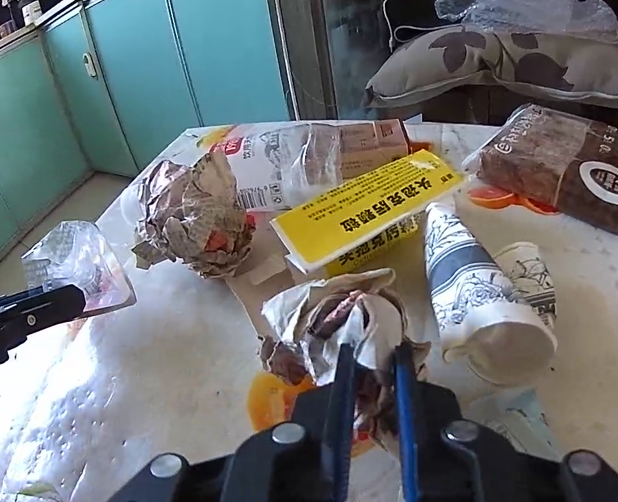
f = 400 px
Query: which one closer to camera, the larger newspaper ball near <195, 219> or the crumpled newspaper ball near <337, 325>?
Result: the crumpled newspaper ball
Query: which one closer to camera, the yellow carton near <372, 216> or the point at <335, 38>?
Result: the yellow carton near <372, 216>
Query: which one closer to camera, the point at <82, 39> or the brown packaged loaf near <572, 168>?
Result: the brown packaged loaf near <572, 168>
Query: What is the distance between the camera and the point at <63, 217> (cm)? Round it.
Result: about 137 centimeters
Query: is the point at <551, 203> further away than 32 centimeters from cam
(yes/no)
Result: no
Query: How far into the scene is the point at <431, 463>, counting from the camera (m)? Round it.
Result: about 0.07 meters
